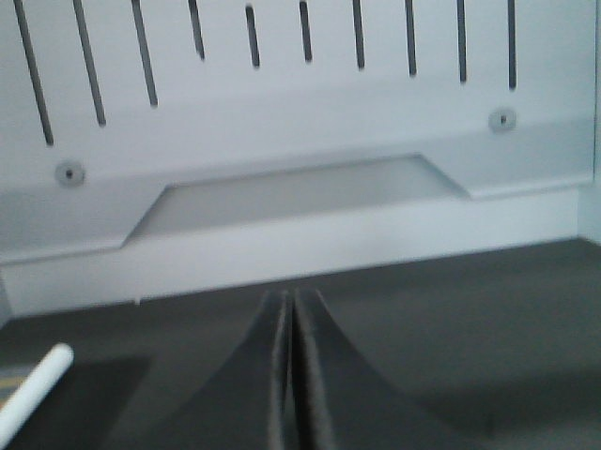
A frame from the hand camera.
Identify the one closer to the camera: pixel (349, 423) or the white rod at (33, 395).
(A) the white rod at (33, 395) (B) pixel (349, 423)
(B)
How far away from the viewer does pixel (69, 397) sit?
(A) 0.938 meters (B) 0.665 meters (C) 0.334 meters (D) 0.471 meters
(B)
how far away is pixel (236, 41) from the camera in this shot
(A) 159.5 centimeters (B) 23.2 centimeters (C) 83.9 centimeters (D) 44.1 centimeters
(C)
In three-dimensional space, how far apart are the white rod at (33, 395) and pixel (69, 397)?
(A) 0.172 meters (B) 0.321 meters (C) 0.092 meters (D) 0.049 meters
(D)
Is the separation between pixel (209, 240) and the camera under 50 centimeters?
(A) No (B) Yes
(A)
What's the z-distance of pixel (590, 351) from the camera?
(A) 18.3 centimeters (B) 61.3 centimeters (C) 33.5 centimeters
(B)
